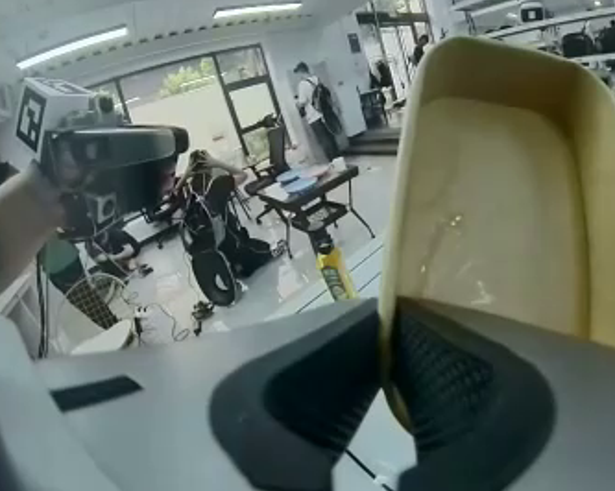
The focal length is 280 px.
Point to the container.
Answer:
[529, 176]

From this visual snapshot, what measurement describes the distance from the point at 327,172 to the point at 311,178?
130 millimetres

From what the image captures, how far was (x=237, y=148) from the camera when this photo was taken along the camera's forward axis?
15.954 ft

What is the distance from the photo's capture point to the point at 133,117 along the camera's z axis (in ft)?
13.368

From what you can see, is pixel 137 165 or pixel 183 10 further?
pixel 183 10

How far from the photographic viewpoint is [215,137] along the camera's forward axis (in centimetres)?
463.9

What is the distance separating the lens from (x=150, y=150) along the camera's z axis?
24.2 centimetres

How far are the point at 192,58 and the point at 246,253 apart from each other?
12.316ft

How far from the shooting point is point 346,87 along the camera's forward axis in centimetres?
484.3

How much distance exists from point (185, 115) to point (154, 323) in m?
3.427

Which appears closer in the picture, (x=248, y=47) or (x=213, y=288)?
(x=213, y=288)

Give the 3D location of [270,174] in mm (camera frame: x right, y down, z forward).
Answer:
(-445, -799, 3227)

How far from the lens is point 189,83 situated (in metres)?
4.205

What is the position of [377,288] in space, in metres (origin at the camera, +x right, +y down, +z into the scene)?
(0.155, 0.103, 0.639)

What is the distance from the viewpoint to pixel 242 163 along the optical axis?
4983 millimetres

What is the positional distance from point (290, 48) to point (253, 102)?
1204 millimetres

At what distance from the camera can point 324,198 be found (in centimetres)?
245.7

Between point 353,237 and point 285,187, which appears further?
point 353,237
